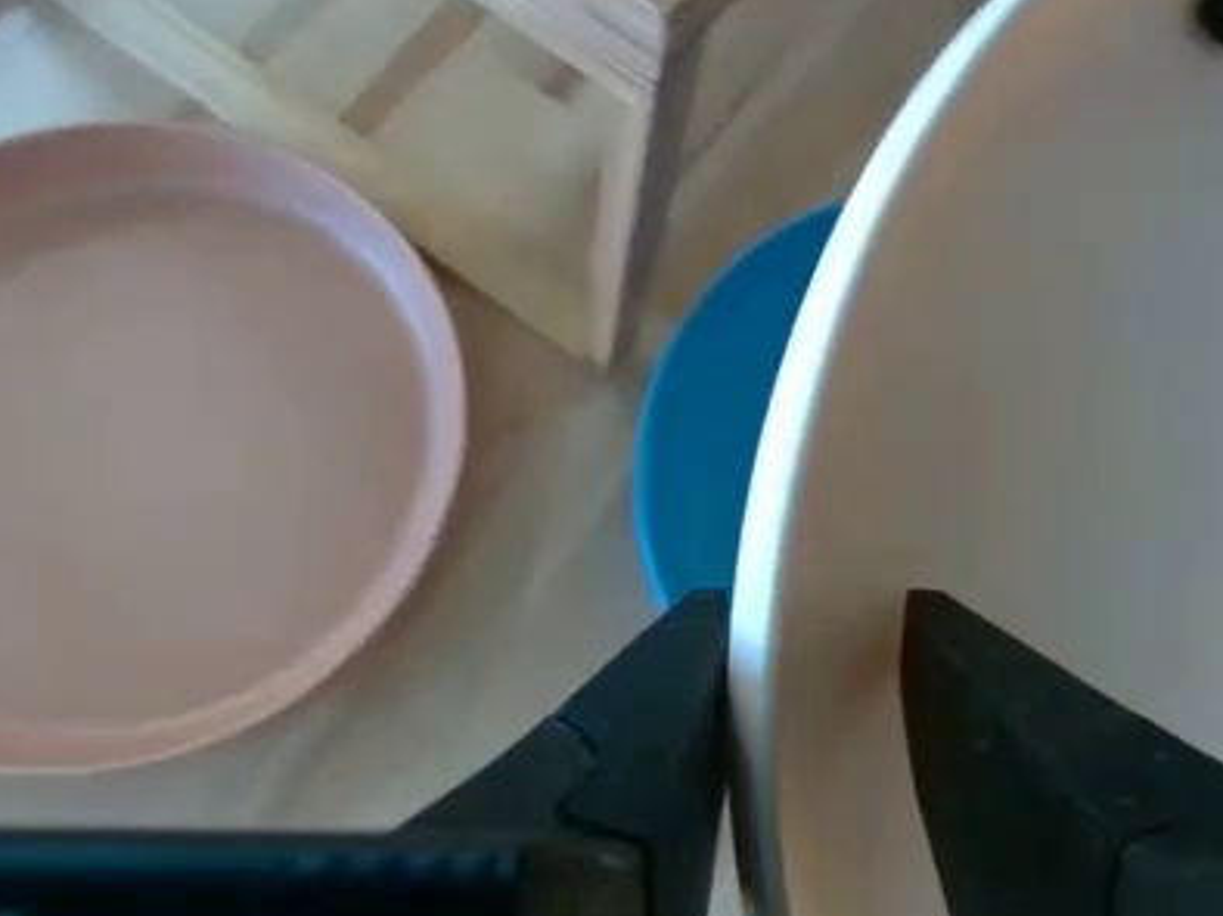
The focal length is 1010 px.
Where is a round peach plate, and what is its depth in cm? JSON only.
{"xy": [100, 371], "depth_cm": 29.3}
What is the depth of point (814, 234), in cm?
31.6
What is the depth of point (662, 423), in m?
0.29
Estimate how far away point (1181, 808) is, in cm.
6.3
